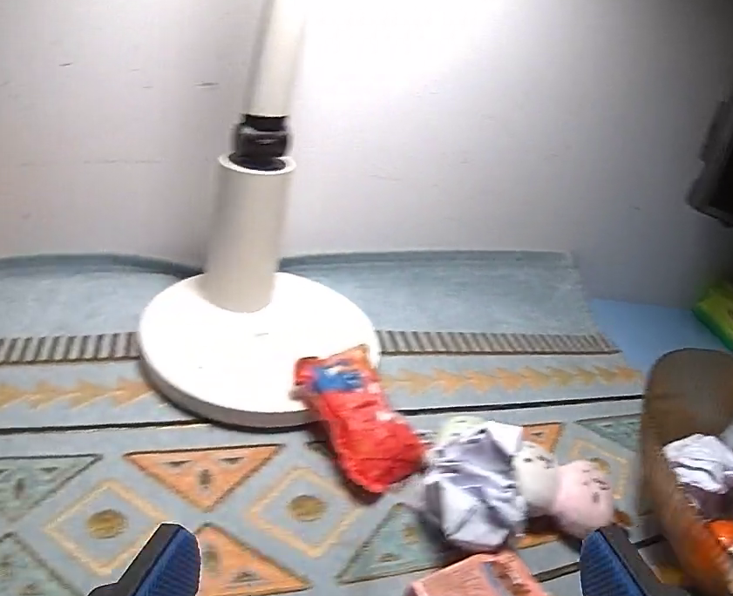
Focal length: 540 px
[request] How far back from the lens is point (537, 165), in mm? Roughly is fine. Number only.
[reply] 463
[request] How far back from the lens is point (689, 474), in mm? Roughly is fine. Number only.
[reply] 248
[request] How far back from the lens is point (425, 579), in mm? Roughly is fine. Number only.
[reply] 207
[request] How far back from the lens is point (319, 98), in mm? Roughly is fine. Number only.
[reply] 381
